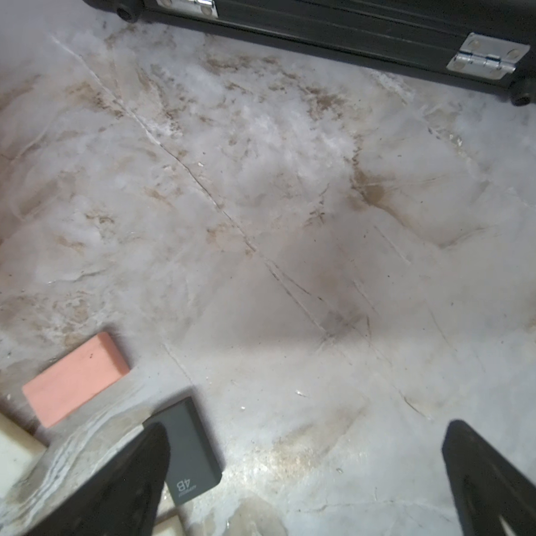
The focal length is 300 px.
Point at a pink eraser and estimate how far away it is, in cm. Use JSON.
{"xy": [92, 367], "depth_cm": 15.7}
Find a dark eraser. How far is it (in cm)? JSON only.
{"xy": [194, 475], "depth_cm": 15.6}
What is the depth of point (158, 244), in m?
0.17
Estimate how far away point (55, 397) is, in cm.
15.5
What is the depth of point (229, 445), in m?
0.17
